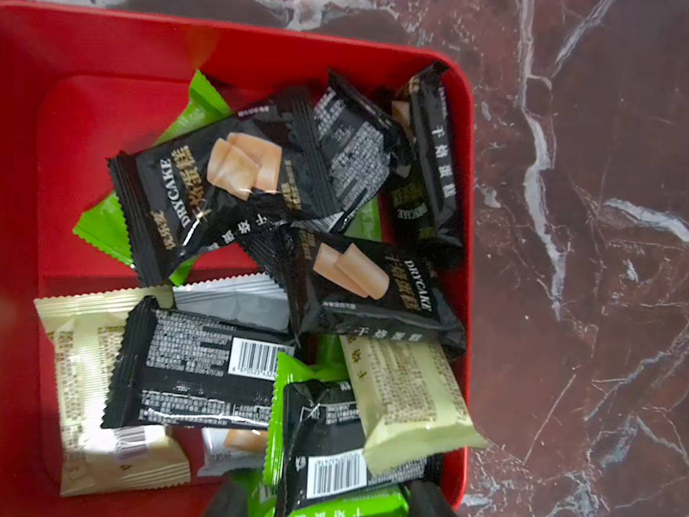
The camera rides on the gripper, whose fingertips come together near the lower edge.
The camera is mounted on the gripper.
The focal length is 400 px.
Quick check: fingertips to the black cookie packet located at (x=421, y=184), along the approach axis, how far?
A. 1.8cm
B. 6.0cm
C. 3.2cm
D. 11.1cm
D
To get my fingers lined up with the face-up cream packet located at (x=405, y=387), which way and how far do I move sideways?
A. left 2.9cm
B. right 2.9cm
B
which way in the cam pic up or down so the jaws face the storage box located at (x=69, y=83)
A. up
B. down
A
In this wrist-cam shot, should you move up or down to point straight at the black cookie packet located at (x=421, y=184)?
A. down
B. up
B
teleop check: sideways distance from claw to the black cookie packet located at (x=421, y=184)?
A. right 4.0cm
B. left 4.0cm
A
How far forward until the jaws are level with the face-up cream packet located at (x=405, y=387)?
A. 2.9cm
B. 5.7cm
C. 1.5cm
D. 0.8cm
B
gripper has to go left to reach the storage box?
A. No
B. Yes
B
